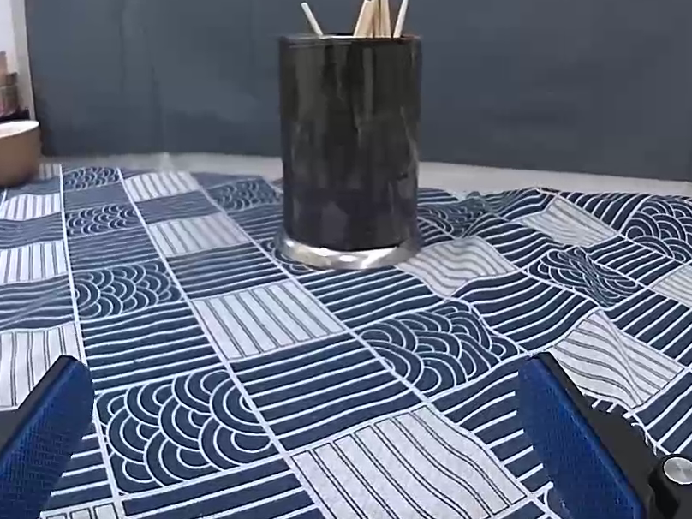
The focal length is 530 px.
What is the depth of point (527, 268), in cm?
36.5
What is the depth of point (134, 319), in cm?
31.6
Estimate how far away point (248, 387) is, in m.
0.257
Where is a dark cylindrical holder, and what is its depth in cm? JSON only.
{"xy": [349, 148], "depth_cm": 36.0}
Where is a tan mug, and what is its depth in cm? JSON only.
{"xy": [4, 153], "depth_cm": 57.0}
